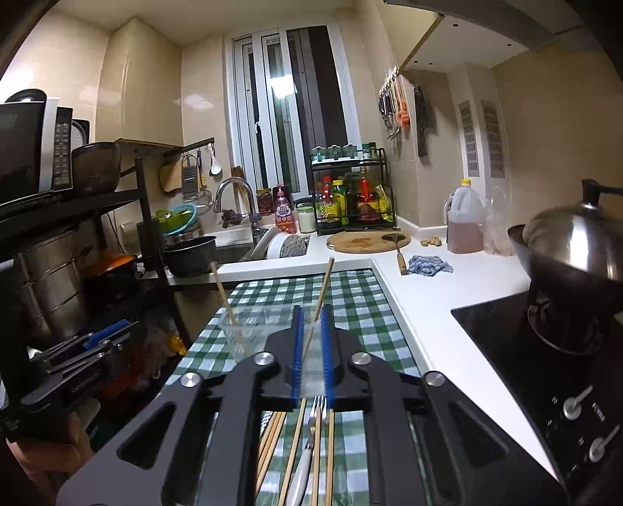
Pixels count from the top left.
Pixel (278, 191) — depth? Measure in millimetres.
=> Approximately 1283 mm.
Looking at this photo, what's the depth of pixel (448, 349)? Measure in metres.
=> Roughly 0.319 m.
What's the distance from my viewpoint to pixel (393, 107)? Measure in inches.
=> About 33.7 in from the camera.
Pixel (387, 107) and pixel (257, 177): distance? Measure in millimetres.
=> It comes to 883 mm.
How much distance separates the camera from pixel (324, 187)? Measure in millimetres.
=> About 1160 mm from the camera.
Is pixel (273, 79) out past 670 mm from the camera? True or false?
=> True.
